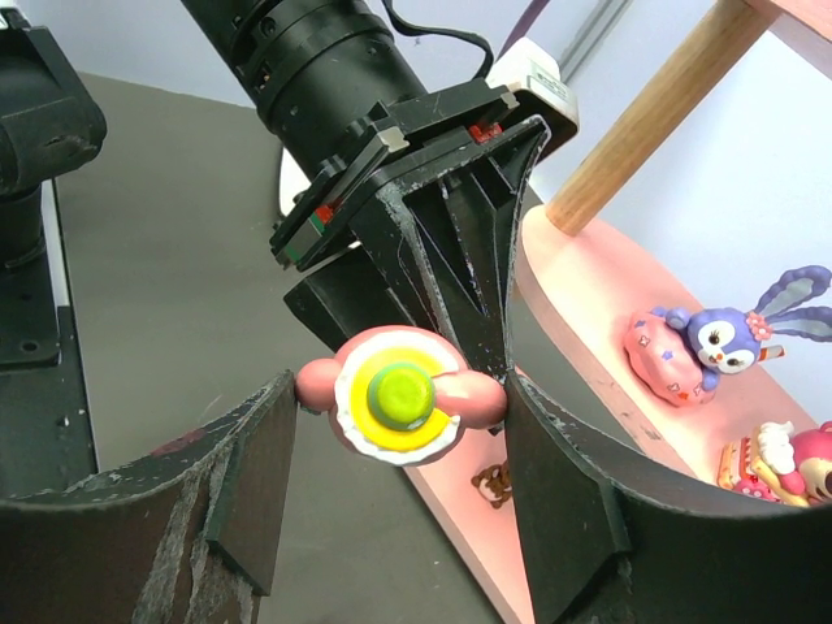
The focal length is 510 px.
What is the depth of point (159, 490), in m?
0.069
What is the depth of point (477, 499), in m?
0.376
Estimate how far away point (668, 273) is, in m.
0.391
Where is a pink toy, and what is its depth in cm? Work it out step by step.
Location: (399, 393)
Endpoints: (335, 433), (463, 357)
Span in pixels = sqrt((463 - 335)^2 + (433 - 357)^2) = 149 px
Physical span ≈ 3.9 cm
Depth = focal length * physical span / span in pixels = 510 * 3.9 / 149 = 13.3 cm
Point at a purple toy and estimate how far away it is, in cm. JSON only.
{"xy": [723, 337], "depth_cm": 23.8}
